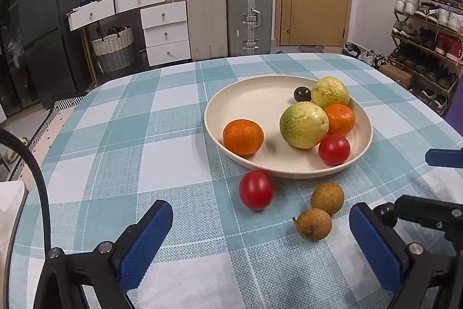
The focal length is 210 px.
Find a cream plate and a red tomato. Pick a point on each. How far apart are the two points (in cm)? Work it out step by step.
Cream plate: pixel (232, 100), depth ≈ 33.9 cm
Red tomato: pixel (333, 149), depth ≈ 22.7 cm
Gap across the image ≈ 14.8 cm
Depth gap = 33.9 - 22.7 = 11.2 cm
Total distance = √(gap across the image² + depth gap²) = √(14.8² + 11.2²) = 18.6 cm
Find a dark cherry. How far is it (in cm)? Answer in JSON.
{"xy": [302, 93], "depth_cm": 34.1}
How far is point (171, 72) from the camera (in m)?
0.48
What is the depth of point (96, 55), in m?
1.52
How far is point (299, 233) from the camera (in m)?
0.17
